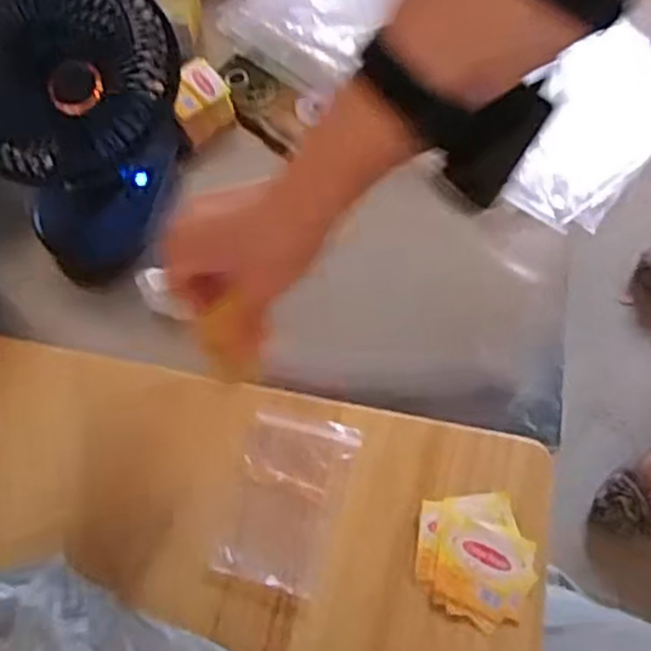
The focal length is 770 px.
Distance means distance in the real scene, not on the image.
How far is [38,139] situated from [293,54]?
0.225 metres

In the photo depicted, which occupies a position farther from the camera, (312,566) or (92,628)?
(312,566)

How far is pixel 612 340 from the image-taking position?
1.010 m

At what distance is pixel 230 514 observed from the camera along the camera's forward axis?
1.526 ft

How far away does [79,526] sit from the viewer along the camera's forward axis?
467mm

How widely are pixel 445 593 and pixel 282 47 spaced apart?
425mm

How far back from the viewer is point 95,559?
46.1 centimetres

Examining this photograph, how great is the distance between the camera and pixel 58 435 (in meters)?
0.483

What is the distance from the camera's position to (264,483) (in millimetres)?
469

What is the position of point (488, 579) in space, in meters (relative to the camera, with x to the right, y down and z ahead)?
(0.090, 0.140, 0.451)

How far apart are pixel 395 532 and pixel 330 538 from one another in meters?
0.037

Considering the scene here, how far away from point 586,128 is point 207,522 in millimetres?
420

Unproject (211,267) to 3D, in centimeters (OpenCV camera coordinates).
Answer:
(-6.1, -3.2, 40.8)

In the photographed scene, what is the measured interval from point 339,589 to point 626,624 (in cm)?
21.7

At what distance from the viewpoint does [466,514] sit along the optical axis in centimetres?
46.2

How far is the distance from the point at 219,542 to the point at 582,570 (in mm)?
644

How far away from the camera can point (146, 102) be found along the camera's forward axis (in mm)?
509

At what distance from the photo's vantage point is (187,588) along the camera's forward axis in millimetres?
453

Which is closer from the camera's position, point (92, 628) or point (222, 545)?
point (92, 628)

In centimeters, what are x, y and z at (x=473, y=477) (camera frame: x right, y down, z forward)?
(8.8, 9.0, 47.9)
